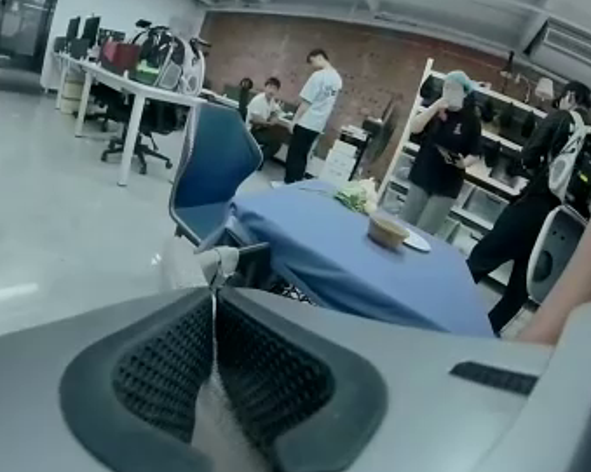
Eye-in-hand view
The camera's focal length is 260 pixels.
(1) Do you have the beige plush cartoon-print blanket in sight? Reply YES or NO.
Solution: NO.
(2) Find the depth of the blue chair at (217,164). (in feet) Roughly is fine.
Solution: 3ft.
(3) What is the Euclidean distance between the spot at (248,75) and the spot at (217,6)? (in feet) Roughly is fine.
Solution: 6ft.
